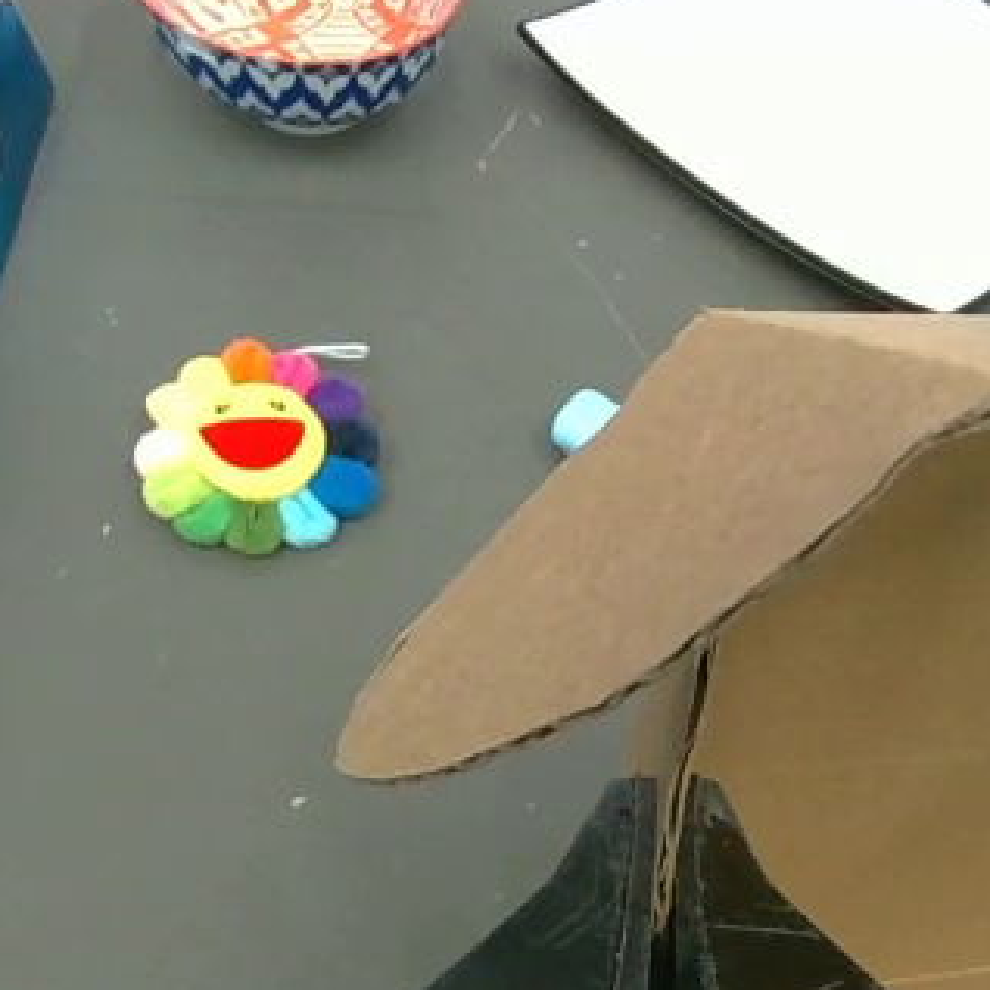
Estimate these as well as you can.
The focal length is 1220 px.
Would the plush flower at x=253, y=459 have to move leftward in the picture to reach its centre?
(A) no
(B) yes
A
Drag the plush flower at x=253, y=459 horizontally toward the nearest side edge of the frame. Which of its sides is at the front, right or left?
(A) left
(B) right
A
